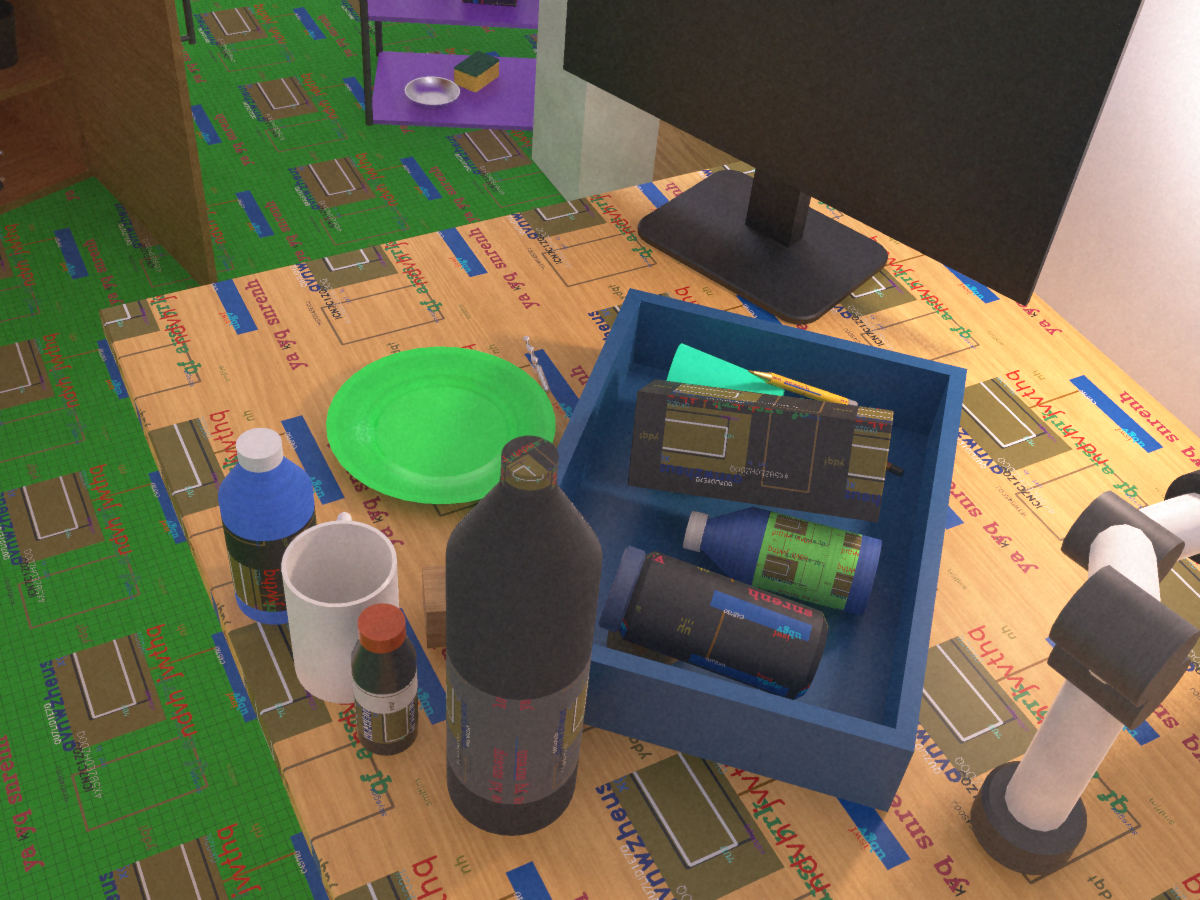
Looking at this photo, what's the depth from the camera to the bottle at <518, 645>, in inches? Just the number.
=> 29.1
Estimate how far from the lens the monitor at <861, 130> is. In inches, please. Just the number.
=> 48.0
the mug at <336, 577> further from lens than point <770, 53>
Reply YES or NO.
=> NO
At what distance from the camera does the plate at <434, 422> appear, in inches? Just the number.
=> 45.3
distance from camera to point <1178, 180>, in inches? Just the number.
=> 45.7
